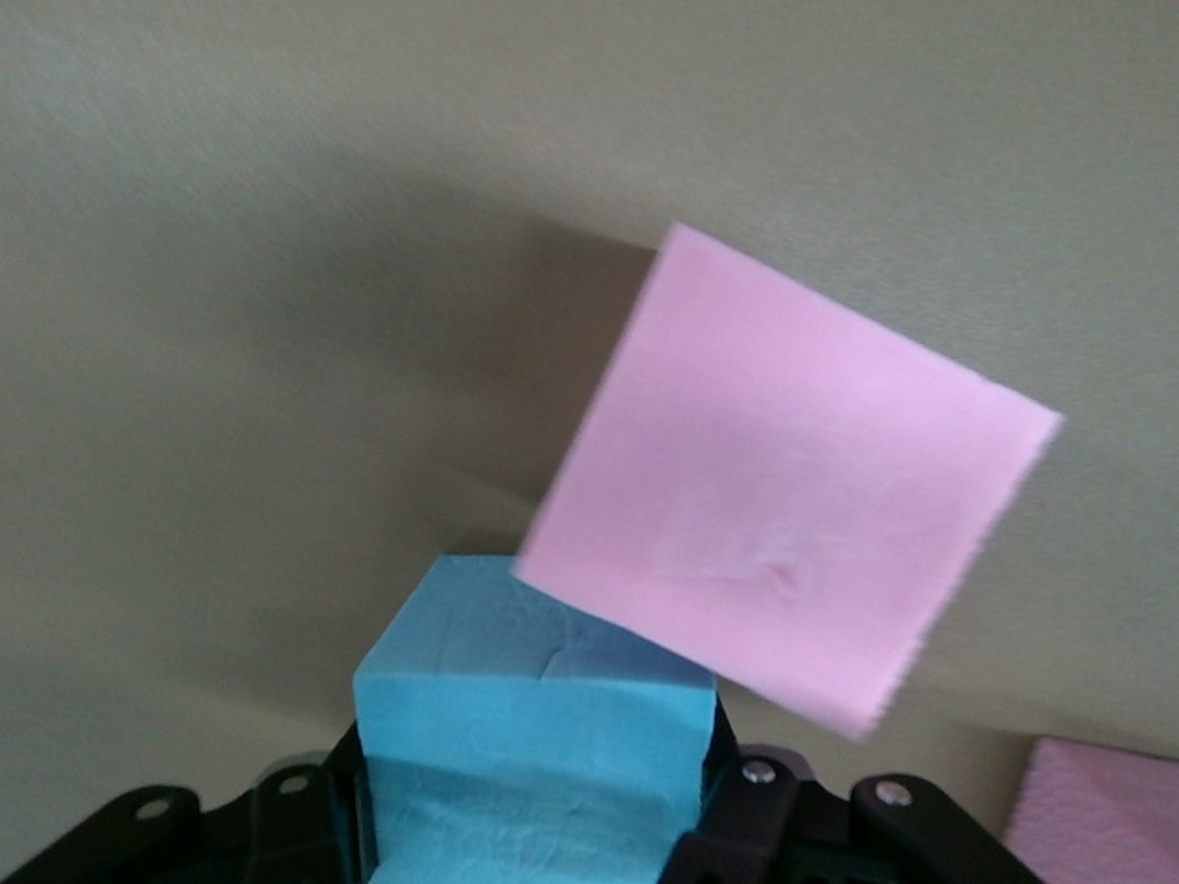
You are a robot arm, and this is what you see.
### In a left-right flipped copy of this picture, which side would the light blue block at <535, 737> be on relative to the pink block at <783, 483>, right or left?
right

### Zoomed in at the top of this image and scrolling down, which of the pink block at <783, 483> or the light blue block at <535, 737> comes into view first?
the pink block

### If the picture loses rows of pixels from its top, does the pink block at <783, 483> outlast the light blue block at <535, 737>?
no

